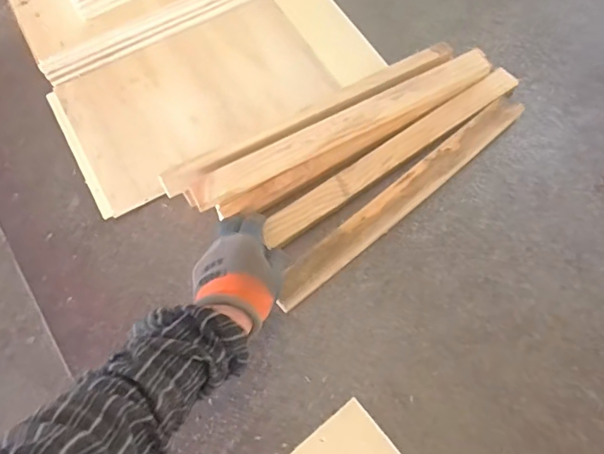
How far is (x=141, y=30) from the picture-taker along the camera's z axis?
746 millimetres

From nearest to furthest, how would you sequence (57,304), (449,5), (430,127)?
(57,304) → (430,127) → (449,5)

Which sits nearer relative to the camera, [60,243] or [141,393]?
[141,393]

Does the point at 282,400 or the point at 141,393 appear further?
the point at 282,400

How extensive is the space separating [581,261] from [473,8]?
1.467 feet

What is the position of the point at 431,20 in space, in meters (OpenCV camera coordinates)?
(0.212, -0.339, 0.830)

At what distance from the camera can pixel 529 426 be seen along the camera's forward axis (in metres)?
0.574

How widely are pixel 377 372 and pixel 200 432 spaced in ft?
0.695

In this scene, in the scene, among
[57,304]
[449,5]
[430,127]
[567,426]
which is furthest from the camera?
[449,5]

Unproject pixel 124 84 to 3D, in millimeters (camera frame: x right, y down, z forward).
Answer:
(-257, -206, 730)

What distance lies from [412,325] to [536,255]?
19.3 cm

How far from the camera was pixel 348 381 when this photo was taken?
1.909ft

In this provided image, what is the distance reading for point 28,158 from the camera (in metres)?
0.719

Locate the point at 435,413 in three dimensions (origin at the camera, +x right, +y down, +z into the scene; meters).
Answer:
(0.152, 0.212, 0.576)

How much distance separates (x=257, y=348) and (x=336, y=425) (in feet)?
0.416

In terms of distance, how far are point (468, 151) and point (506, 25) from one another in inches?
10.71

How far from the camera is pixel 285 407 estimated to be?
572 millimetres

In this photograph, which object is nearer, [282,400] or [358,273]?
[282,400]

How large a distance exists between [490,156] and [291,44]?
1.117 ft

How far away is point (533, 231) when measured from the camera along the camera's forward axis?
0.652m

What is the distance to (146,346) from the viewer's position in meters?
0.435

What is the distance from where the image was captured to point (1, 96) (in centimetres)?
76.7

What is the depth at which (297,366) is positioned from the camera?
59.1cm
